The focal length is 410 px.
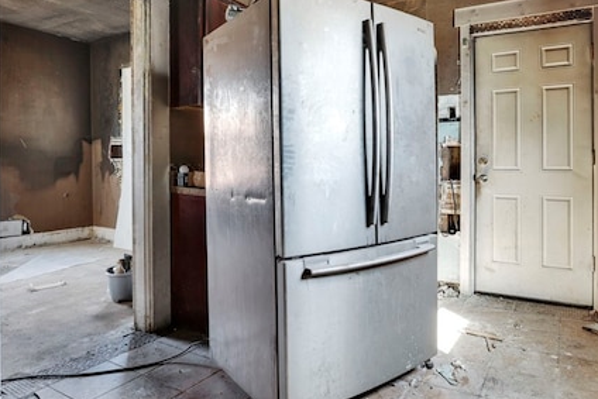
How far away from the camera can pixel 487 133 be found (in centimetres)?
331

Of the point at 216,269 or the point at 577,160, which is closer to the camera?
the point at 216,269

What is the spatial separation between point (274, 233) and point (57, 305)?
2679 mm

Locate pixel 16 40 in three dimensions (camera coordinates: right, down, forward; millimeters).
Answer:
(-3710, -2129, 5651)

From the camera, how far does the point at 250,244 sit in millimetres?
1973

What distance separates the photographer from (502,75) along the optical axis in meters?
3.19

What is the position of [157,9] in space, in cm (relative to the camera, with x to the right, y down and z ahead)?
(-97, -132, 285)

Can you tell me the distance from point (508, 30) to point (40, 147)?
6.07m

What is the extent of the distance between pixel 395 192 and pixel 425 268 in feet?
1.58

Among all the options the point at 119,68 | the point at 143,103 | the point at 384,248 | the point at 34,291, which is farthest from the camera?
the point at 119,68

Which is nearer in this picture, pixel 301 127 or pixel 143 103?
pixel 301 127

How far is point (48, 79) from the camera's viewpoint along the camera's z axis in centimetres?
603

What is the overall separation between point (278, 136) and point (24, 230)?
552 cm

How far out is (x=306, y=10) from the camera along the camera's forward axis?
1.72 meters

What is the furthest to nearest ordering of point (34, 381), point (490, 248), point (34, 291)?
point (34, 291) → point (490, 248) → point (34, 381)

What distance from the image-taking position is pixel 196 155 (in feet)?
10.6

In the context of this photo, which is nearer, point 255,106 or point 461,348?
point 255,106

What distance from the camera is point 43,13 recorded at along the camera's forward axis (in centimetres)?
513

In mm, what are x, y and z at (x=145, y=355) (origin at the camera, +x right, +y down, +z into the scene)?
(-900, 922, 2667)

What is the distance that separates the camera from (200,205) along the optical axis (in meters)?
2.91

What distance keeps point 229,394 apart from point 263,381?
1.16 ft

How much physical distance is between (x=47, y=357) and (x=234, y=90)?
6.50 ft

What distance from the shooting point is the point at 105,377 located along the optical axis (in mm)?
2429
